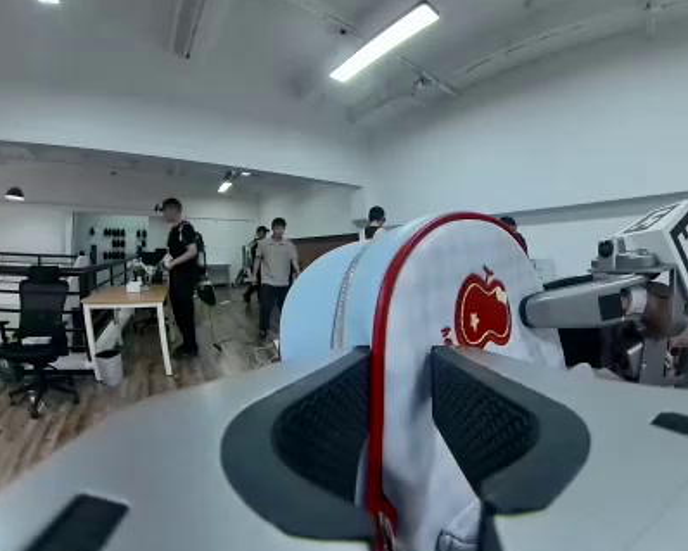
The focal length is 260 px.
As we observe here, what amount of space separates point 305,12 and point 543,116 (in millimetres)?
2784

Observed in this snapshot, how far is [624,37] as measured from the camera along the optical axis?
0.887 metres

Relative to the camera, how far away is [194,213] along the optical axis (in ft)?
22.224

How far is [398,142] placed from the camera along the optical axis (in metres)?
3.529

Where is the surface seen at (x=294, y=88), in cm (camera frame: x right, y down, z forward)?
(-84.7, -262.9, 323.3)

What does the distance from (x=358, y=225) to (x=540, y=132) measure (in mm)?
3154

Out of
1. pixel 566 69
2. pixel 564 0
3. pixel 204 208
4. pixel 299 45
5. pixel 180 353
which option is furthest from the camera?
pixel 204 208

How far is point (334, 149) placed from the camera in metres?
3.745

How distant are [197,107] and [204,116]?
5.35 inches

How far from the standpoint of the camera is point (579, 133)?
1630 mm

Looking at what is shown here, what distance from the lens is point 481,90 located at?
2336mm

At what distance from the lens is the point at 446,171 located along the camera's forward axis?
2979 mm

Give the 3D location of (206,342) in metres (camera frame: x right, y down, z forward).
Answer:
(-1.879, 0.953, 3.593)

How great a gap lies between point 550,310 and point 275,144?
146.24 inches

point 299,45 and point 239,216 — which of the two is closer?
point 299,45

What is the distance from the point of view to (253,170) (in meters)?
3.181

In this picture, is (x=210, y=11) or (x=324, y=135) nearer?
(x=210, y=11)

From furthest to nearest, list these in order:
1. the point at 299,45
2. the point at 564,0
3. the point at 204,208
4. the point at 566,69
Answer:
the point at 204,208
the point at 299,45
the point at 566,69
the point at 564,0

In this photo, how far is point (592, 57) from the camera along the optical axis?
4.102 feet

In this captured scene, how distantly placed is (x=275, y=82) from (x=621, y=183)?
438.7cm

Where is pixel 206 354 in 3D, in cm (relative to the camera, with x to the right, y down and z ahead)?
(-167.0, 99.1, 317.8)

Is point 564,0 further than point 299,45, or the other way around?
point 299,45

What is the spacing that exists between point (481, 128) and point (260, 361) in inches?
146.99
